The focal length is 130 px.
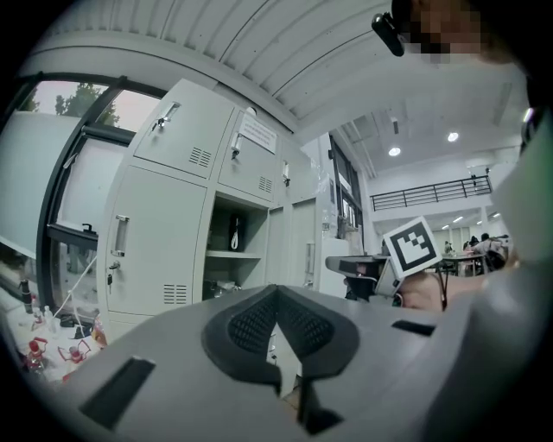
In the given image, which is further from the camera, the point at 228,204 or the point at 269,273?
the point at 228,204

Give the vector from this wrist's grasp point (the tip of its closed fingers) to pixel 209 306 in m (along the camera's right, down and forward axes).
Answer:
(-0.048, -0.001, -0.043)

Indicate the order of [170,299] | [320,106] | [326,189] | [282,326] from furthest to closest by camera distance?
[320,106] → [326,189] → [170,299] → [282,326]

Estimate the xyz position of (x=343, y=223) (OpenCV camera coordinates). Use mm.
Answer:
(1206, 34, 2166)

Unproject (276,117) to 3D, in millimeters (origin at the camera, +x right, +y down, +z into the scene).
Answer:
(19, -1284, 1371)

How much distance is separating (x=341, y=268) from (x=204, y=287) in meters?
0.649

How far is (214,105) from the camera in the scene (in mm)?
430

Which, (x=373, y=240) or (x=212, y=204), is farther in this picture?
(x=373, y=240)

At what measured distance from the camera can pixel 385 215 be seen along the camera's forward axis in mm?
4734

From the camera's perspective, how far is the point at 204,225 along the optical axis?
15.26 inches

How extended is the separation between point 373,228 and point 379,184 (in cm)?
224.2

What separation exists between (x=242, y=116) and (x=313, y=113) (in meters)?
1.384

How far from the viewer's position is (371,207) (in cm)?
525.2

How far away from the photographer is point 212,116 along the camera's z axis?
42.2cm

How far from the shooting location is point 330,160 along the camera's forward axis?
237.2cm

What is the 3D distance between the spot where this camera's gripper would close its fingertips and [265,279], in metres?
0.452

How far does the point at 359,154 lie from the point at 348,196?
250.9 centimetres

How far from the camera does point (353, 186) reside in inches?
180.28

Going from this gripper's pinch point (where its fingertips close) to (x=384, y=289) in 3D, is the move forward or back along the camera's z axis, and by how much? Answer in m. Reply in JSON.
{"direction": "forward", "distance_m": 0.028}

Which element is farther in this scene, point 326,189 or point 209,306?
point 326,189

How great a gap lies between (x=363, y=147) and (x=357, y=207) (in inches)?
94.82

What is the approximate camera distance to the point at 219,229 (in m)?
0.772

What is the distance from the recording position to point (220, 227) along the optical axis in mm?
777

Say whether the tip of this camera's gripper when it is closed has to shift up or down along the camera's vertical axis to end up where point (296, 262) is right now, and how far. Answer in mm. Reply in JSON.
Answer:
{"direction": "down", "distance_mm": 83}

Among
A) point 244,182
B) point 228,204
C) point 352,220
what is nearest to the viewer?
point 244,182

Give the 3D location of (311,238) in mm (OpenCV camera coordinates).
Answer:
(112, 54, 395)

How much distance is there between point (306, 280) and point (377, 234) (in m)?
6.493
